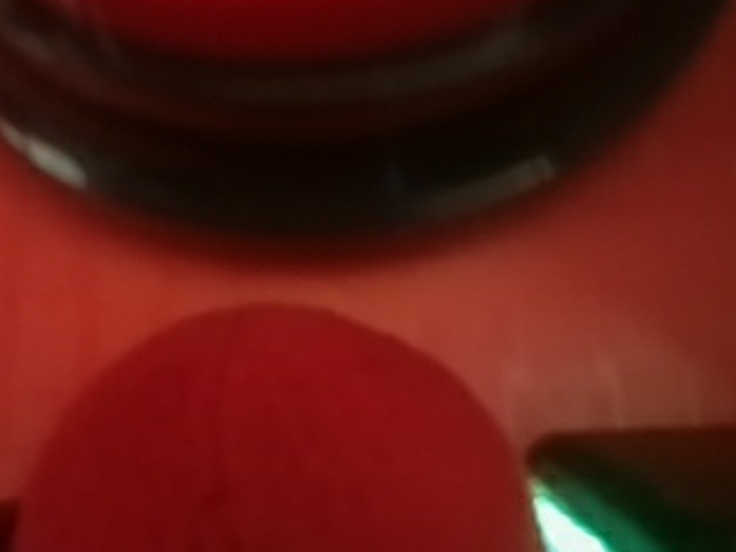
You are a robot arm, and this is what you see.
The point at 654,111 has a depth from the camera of 9 centimeters.
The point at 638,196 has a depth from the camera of 8 centimeters.
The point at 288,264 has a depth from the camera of 8 centimeters.
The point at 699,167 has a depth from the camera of 8 centimeters.
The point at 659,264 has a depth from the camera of 8 centimeters.
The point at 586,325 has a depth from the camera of 8 centimeters.
